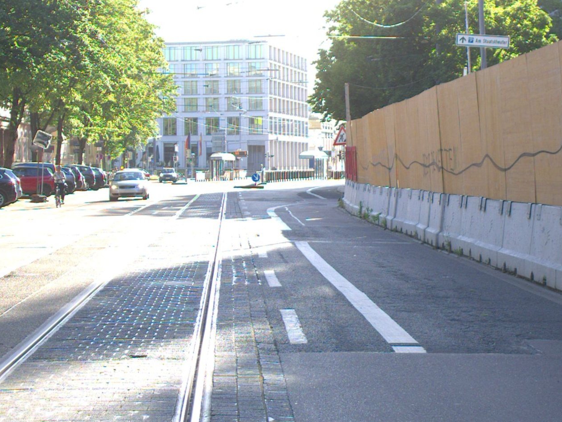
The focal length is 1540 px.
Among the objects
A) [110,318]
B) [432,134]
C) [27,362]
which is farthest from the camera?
[432,134]

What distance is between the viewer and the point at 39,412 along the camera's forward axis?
30.7 feet

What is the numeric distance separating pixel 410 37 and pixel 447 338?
57378 millimetres

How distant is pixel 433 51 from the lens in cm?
7053

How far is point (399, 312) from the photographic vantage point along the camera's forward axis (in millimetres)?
15822

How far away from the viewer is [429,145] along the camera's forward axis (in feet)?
110

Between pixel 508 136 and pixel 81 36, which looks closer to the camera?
pixel 508 136

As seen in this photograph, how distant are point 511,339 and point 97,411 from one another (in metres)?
5.18

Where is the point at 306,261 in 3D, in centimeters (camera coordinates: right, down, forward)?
(40, 79, 2420)

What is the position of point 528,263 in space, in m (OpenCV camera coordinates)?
(3.43, 0.73, 21.41)

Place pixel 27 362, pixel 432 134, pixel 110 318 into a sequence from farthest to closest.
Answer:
1. pixel 432 134
2. pixel 110 318
3. pixel 27 362

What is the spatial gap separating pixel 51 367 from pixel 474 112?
1609 centimetres

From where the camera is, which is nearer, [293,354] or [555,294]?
[293,354]

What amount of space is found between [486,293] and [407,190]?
776 inches

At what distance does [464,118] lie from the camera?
27633 millimetres

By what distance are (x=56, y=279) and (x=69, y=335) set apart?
6.70 meters

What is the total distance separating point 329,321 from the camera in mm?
14951

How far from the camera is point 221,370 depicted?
37.1 ft

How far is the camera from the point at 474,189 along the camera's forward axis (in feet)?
89.4

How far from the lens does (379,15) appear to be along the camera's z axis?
7954cm

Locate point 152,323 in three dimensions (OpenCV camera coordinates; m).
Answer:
(-1.22, 1.06, 14.60)

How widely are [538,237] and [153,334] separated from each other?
8.87 metres

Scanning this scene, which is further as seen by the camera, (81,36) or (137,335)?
(81,36)
